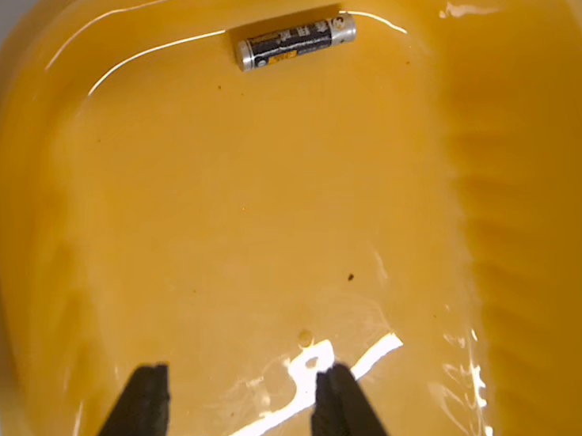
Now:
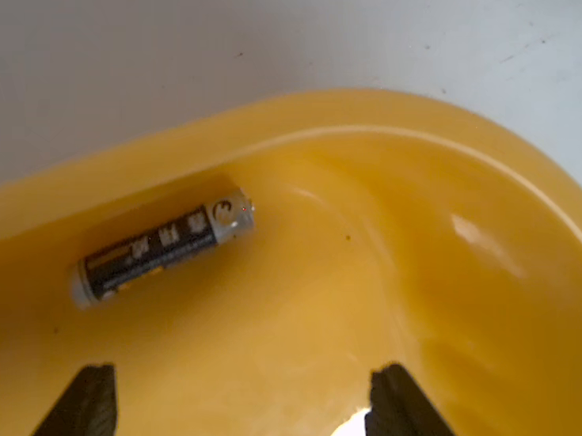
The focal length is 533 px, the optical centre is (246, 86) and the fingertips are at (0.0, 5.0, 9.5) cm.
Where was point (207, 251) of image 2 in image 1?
[324, 48]
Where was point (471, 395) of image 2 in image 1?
[478, 162]
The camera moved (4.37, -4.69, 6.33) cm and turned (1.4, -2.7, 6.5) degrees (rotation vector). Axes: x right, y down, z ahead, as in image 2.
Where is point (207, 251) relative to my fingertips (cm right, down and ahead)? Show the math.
Match in image 1: (324, 48)
Lens distortion: small
With the camera's turn undone = (324, 48) rotated by (-1.4, 2.7, -6.5) degrees = (346, 51)
Shift in y = 51 - 251 = -200 px
Pixels from centre = 51 - 86 = -35 px
Depth = (focal length * move down - pixels from centre * move ahead) / shift = (533 * (-4.69) - (-35) * 6.33) / (-200) = (-2499.77 - (-221.55)) / (-200) = -2278.22 / (-200) = 11.4 cm
Right of the camera ≈ -0.8 cm
Down from the camera ≈ 3.3 cm
From the fingertips = (right, down, depth) - fingertips = (-0.8, 3.3, 11.4) - (0.0, 5.0, 9.5) = (-0.8, -1.7, 1.9) cm
Would closing now pinch that exact spot? no
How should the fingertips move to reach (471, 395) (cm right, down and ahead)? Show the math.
Match in image 1: (478, 162)
Lens distortion: small
With the camera's turn undone = (478, 162) rotated by (-1.4, 2.7, -6.5) degrees = (517, 148)
Shift in y = 148 - 395 = -247 px
Pixels from centre = 148 - 86 = 62 px
Depth = (focal length * move down - pixels from centre * move ahead) / shift = (533 * (-4.69) - 62 * 6.33) / (-247) = (-2499.77 - 392.46) / (-247) = -2892.23 / (-247) = 11.7 cm
Right of the camera ≈ 4.9 cm
Down from the camera ≈ 6.4 cm
From the fingertips = (right, down, depth) - fingertips = (4.9, 6.4, 11.7) - (0.0, 5.0, 9.5) = (4.9, 1.4, 2.2) cm
Would closing now pinch that exact spot? no
